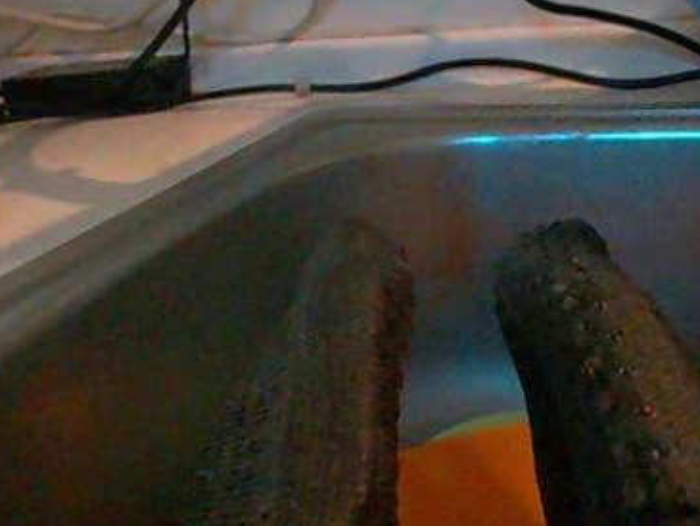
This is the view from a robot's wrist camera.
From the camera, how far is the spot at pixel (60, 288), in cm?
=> 29.2 cm
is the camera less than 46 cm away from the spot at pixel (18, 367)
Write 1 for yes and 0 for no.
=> 1
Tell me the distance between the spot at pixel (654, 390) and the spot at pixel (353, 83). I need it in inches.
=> 19.0 in
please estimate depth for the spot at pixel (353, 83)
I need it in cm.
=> 52.7 cm
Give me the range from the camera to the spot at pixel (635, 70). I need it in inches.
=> 17.2 in
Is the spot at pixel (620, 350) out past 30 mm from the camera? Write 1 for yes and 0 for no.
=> 1
